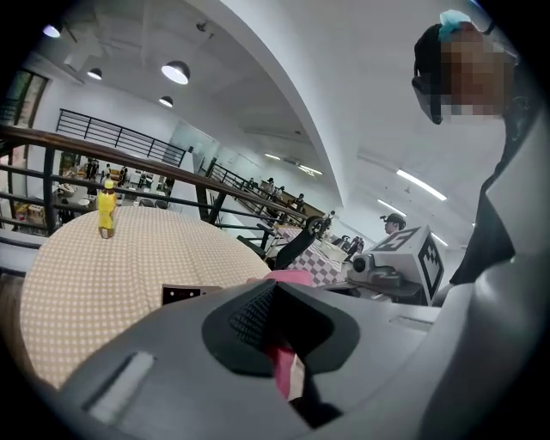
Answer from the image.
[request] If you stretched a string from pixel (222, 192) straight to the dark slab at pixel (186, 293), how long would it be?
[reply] Approximately 3.4 feet.
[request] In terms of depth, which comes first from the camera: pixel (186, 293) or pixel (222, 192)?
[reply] Pixel (186, 293) is the nearer one.
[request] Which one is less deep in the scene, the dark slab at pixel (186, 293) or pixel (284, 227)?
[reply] The nearer one is the dark slab at pixel (186, 293).
